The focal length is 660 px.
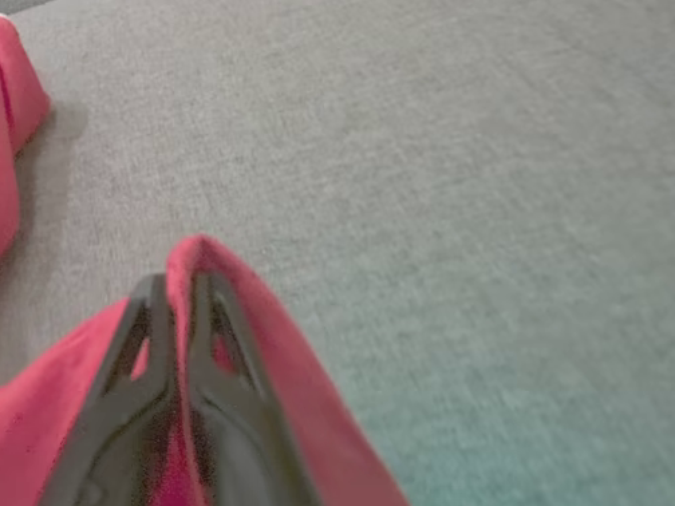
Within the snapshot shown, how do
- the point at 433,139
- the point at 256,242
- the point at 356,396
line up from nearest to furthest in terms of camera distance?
the point at 356,396 < the point at 256,242 < the point at 433,139

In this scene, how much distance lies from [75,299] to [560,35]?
162 millimetres

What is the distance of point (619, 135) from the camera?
0.186 metres

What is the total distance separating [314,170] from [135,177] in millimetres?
51

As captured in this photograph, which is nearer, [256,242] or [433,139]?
[256,242]

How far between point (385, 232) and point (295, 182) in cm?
2.9

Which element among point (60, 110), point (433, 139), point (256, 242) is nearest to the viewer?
point (256, 242)

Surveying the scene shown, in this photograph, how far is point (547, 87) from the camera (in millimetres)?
200

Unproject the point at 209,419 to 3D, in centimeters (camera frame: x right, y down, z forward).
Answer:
(-1.5, 2.0, 7.6)

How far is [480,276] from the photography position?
159 mm

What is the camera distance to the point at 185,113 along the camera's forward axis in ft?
0.671

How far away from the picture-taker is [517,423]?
0.452ft

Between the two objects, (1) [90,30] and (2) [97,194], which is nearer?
(2) [97,194]

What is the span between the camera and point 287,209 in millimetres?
175

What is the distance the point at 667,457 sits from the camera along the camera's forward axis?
13.4cm

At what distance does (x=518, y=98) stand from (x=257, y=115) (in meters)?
0.072

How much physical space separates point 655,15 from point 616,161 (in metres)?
0.068

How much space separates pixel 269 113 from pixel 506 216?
74 millimetres

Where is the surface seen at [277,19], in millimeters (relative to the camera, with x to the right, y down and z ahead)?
(-21, -84, 239)

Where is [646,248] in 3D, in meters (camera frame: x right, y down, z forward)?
(0.065, -0.001, 0.163)

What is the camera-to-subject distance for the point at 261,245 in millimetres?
167

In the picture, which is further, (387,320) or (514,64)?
(514,64)

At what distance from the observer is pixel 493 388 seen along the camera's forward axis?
0.467 ft
